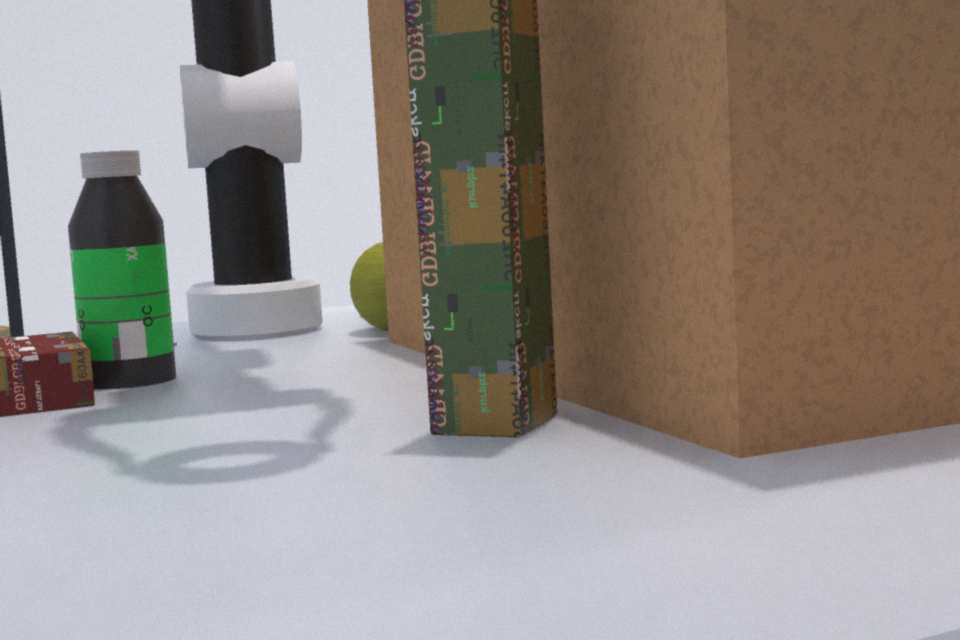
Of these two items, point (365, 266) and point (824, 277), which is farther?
point (365, 266)

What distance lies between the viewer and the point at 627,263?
0.497m

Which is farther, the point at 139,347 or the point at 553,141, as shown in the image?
the point at 139,347

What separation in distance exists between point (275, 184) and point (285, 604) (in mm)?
566

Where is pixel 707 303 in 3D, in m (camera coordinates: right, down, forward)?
(0.079, -0.006, 0.446)

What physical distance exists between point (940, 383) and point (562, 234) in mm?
166

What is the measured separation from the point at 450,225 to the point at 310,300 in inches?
14.91

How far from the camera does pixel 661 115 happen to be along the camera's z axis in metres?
0.463

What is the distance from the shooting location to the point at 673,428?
47.6 centimetres

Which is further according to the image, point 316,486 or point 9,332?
point 9,332

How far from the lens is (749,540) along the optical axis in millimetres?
344

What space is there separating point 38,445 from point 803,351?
30.7 centimetres

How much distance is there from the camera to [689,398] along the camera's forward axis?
0.464 metres

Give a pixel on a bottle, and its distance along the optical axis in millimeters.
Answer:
[121,275], 657 millimeters

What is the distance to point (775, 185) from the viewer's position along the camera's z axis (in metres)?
0.432

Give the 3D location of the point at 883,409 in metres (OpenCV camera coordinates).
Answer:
(0.144, 0.032, 0.458)

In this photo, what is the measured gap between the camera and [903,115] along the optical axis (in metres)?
0.450

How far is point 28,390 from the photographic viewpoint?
60.2 cm
